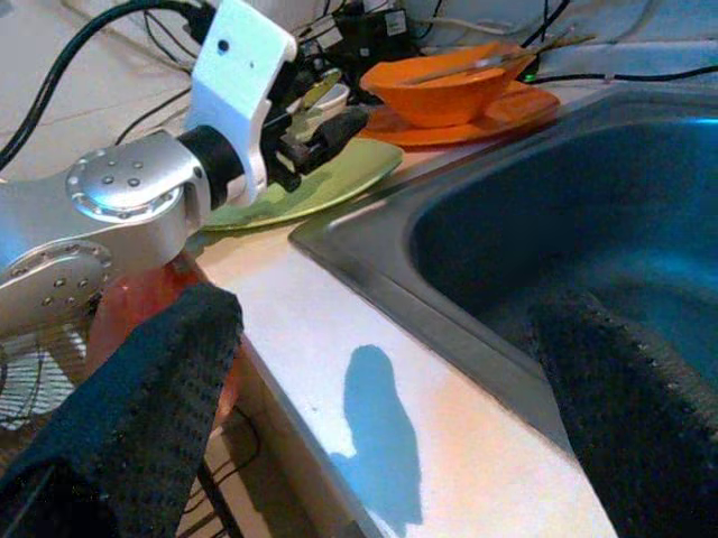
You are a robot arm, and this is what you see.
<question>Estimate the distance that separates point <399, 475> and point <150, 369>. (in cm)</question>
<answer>12.3 cm</answer>
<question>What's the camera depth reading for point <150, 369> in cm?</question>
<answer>6.6 cm</answer>
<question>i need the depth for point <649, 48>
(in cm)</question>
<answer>50.7 cm</answer>
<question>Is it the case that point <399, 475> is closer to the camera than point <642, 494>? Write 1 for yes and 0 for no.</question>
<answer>0</answer>
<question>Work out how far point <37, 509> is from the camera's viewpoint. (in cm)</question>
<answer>5.0 cm</answer>
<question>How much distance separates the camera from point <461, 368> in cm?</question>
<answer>19.8 cm</answer>
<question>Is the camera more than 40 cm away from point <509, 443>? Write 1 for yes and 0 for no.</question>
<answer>0</answer>
